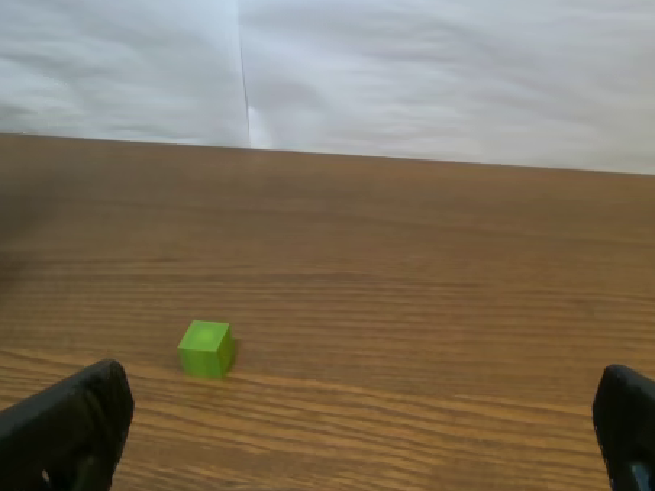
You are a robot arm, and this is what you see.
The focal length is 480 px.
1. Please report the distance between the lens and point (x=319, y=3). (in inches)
Around 21.7 inches.
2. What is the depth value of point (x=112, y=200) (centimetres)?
Around 54.7 centimetres.
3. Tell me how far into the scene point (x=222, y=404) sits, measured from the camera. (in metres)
Around 0.303 metres.
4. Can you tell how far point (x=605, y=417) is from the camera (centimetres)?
Around 9.1 centimetres.
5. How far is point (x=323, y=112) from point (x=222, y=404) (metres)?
Around 0.428 metres.
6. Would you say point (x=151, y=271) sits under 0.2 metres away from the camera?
No.
